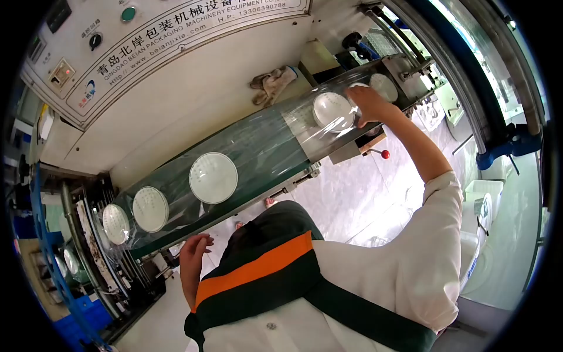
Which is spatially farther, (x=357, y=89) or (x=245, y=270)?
(x=357, y=89)

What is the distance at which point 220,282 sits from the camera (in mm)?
226

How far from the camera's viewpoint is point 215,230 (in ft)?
4.002

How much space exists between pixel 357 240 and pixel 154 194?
4.624 feet

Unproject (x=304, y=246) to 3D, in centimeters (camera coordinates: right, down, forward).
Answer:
(3.4, 11.3, 23.7)

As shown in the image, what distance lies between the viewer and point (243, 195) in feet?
1.365

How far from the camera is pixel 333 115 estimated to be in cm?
46.3

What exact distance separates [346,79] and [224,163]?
41.5 centimetres

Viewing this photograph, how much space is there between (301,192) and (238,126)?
986mm

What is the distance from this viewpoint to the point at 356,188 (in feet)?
4.503

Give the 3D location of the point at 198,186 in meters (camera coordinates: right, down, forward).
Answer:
(-0.185, 0.045, 0.378)

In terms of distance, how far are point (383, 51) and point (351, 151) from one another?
1.693 meters

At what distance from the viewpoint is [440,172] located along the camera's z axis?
0.832 feet

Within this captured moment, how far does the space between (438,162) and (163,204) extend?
611 millimetres

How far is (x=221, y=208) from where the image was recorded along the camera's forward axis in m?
0.401

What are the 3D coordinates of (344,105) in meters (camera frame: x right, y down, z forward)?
(0.179, -0.169, 0.455)

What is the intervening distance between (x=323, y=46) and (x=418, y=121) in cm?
104.9

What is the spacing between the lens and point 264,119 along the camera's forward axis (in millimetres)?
449

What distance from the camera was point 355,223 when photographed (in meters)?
1.322
